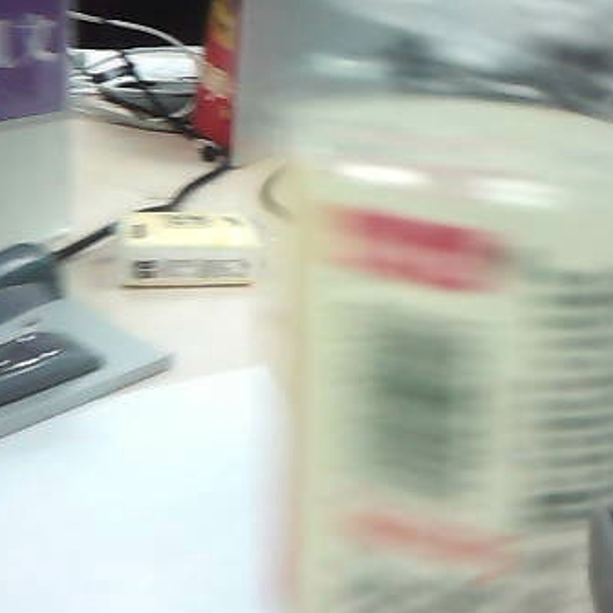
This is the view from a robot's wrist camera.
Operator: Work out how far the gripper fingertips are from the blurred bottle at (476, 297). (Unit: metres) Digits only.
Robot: 0.04
